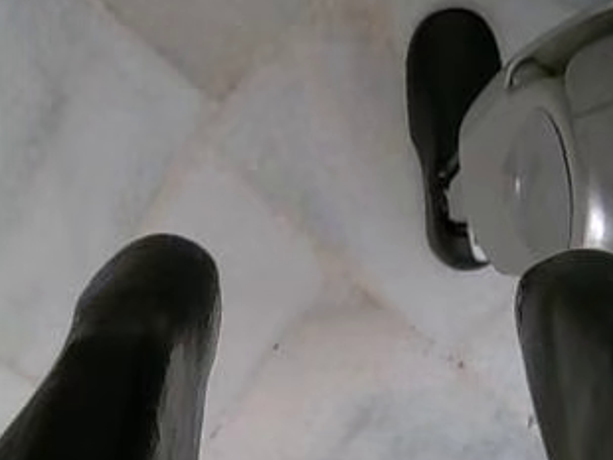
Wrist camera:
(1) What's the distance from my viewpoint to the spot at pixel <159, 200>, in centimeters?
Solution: Looks like 63.7 centimeters.
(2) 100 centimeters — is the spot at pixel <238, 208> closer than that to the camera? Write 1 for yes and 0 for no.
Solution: 1
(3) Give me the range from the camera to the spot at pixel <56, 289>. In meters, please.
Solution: 0.658 meters from the camera.
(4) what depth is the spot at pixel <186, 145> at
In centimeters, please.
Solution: Looks like 62.7 centimeters.
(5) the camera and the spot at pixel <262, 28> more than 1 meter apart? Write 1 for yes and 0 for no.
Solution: 0
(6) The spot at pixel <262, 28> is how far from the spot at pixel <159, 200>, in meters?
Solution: I'd say 0.155 meters.
